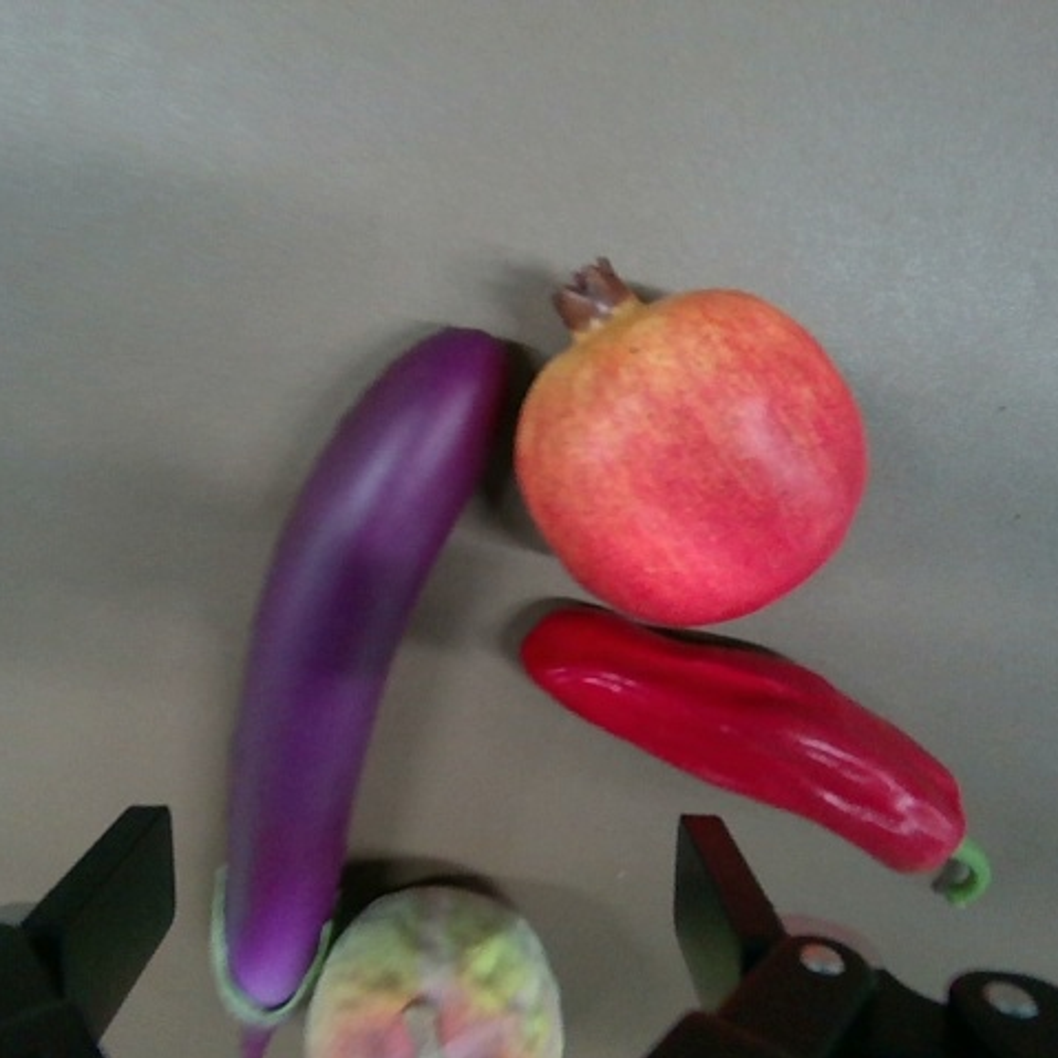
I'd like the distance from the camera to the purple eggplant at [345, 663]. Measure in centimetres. about 22.2 centimetres
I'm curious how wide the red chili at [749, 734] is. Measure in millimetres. about 40 millimetres
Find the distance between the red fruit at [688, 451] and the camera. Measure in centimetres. about 17.2 centimetres
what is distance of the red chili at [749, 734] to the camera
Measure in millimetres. about 232 millimetres
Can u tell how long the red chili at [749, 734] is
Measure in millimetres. about 131 millimetres
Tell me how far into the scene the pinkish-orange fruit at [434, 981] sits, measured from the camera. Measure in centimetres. about 23.6 centimetres
